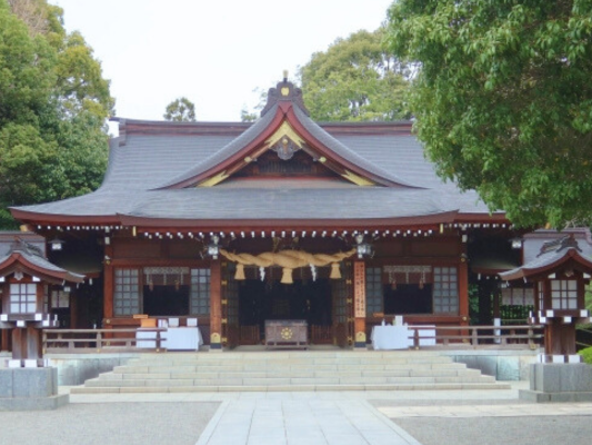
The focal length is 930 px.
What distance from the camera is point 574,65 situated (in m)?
10.8

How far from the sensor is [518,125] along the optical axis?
12019mm

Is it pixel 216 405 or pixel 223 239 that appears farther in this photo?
pixel 223 239

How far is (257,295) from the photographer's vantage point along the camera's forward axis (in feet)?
99.1

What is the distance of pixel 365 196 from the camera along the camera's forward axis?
2735cm

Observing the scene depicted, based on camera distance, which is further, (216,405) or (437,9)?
(216,405)

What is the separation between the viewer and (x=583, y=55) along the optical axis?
1035 cm

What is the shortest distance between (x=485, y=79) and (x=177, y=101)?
5379 cm

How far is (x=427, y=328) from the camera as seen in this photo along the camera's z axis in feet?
82.5

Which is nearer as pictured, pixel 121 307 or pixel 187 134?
pixel 121 307

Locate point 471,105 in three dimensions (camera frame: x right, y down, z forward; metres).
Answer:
(2.31, -1.54, 12.21)

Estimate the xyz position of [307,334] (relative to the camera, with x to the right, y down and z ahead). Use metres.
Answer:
(0.32, 3.18, 26.36)

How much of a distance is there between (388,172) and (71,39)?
24070mm

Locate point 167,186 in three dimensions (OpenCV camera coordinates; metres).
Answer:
(-3.99, -1.12, 28.59)

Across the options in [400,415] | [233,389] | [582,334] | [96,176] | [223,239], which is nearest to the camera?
[400,415]

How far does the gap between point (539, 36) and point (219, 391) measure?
43.7ft

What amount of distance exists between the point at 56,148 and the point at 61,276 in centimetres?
1945

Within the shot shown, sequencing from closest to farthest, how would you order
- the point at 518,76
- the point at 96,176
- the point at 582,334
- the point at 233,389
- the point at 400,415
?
the point at 518,76, the point at 400,415, the point at 233,389, the point at 582,334, the point at 96,176

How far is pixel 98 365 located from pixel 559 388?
39.7 feet

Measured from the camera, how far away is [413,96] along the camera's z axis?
13.8 meters

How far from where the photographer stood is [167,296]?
97.9 ft

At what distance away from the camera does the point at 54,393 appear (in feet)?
61.3

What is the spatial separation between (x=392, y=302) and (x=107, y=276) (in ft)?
31.1
